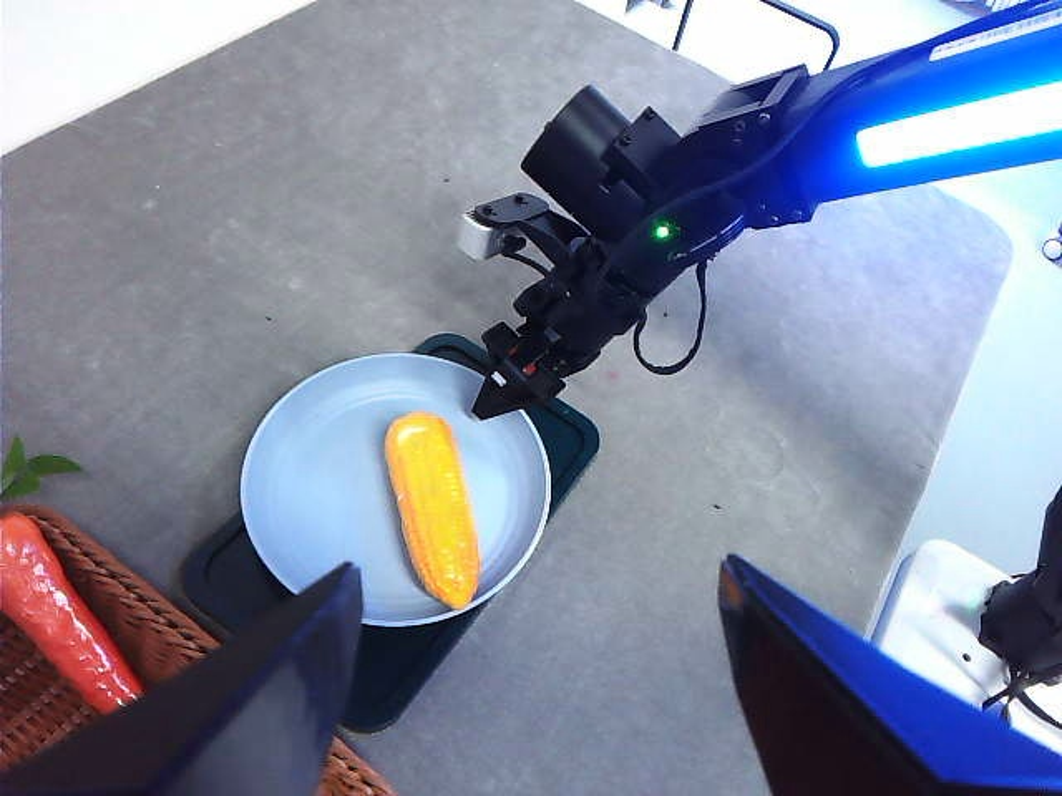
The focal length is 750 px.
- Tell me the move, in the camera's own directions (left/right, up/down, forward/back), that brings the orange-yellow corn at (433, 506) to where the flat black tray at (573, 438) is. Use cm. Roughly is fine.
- right by 9 centimetres, then up by 4 centimetres, then forward by 10 centimetres
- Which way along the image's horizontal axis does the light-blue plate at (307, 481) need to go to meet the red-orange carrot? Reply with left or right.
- left
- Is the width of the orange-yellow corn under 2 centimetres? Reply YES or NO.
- NO
